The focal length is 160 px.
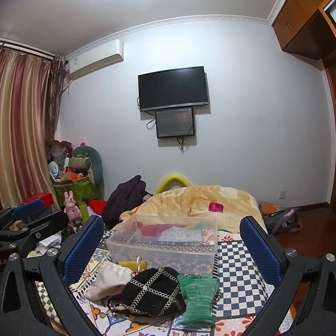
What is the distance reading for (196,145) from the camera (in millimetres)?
1699

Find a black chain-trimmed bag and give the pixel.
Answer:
[151,293]

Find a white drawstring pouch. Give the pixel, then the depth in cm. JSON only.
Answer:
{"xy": [108, 280], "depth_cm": 23.9}

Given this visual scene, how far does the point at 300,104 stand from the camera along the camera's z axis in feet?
4.382

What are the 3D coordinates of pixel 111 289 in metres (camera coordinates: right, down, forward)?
(-0.106, 0.222, 0.224)

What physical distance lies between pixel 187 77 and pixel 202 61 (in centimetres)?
29.6

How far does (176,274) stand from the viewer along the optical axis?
264 millimetres

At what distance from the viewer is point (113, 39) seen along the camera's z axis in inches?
64.08

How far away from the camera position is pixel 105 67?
1745 millimetres

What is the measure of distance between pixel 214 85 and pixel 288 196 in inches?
61.39

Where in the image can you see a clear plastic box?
(165, 239)

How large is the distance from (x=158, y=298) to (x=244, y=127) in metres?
1.707

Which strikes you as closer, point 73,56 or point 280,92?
point 280,92

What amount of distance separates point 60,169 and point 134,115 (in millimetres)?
1155

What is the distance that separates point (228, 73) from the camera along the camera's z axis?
4.856 ft

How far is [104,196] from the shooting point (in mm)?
2033

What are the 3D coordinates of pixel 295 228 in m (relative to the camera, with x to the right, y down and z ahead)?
(1.290, 0.601, 1.179)

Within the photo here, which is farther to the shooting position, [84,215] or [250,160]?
[250,160]

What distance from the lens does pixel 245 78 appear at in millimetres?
1445

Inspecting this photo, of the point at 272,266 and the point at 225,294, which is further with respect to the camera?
the point at 225,294
